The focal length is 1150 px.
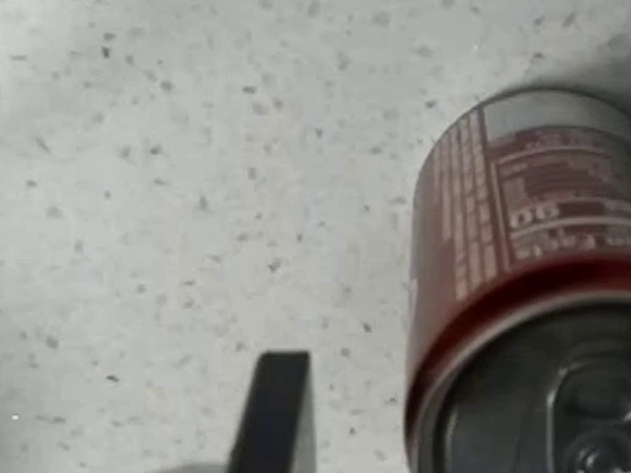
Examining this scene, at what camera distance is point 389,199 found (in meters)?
0.249

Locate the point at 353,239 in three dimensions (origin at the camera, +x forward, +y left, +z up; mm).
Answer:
(254, -9, -1)

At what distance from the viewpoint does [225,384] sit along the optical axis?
0.891ft

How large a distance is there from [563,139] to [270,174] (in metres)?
0.071

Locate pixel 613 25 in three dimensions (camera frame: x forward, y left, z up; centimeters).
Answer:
(23.1, -6.1, 4.3)

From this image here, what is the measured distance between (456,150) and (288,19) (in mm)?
45

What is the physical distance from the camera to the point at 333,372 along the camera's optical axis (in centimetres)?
26.8

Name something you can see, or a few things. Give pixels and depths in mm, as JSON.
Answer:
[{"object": "red can", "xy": [588, 369], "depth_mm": 155}]

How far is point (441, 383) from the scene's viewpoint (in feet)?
0.513

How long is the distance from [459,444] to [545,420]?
0.013 m

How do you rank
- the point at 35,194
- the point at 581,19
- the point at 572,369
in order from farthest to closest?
the point at 35,194
the point at 581,19
the point at 572,369

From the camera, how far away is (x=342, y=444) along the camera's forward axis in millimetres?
275

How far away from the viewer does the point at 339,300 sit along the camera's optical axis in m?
0.260

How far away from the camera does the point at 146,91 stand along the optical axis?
9.65 inches

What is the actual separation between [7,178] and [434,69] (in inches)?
3.77

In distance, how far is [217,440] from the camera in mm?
277

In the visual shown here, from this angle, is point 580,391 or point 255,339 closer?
point 580,391

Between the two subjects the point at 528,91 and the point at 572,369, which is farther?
the point at 528,91
